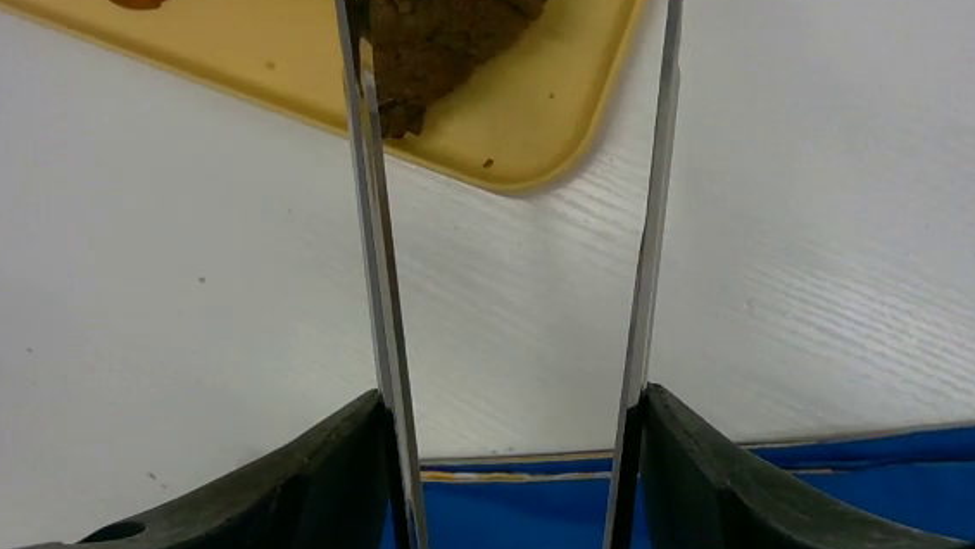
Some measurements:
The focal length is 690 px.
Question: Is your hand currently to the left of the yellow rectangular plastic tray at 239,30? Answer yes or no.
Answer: No.

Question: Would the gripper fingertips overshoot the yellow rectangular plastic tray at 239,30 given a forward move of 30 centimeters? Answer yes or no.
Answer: Yes.

